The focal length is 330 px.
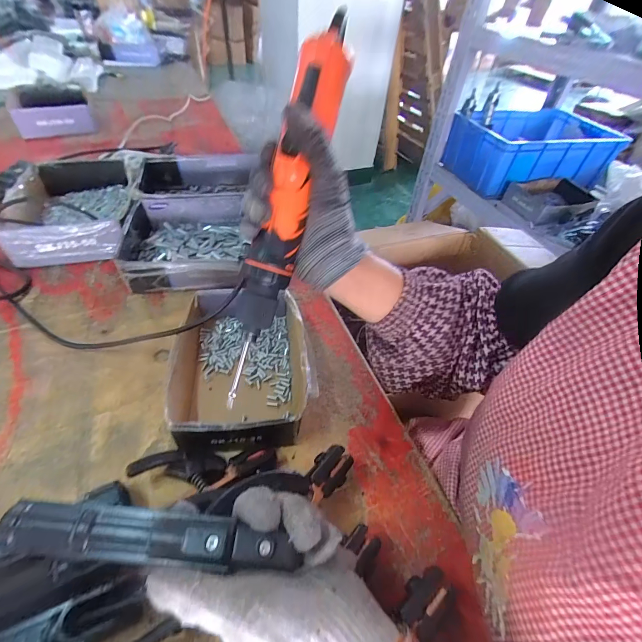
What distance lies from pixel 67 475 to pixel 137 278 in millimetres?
264

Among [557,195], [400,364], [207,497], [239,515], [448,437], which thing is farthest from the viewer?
[557,195]

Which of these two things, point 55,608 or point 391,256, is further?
point 391,256

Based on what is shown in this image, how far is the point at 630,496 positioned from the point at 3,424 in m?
0.522

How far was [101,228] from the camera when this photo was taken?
52.3 centimetres

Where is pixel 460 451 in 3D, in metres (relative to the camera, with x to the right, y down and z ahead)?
(0.160, 0.149, 0.384)

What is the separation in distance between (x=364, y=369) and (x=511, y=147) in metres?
1.066

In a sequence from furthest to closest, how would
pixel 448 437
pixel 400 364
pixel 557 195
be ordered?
1. pixel 557 195
2. pixel 448 437
3. pixel 400 364

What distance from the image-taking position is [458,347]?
1.067 feet

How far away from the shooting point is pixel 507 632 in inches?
8.00

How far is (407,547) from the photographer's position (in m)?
0.301

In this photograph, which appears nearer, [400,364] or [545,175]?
[400,364]

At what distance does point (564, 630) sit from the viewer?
171mm

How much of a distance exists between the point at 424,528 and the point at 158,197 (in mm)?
618

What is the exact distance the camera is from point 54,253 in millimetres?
523

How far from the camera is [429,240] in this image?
793 mm

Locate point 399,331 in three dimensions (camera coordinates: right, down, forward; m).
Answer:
(0.075, 0.010, 0.319)

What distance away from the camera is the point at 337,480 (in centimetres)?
30.1

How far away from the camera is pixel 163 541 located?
0.219m

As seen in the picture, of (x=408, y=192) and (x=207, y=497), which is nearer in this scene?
(x=207, y=497)

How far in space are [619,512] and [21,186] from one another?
867 millimetres

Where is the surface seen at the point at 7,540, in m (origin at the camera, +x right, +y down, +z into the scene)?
(-0.206, 0.144, 0.217)

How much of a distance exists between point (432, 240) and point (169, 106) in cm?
112.6
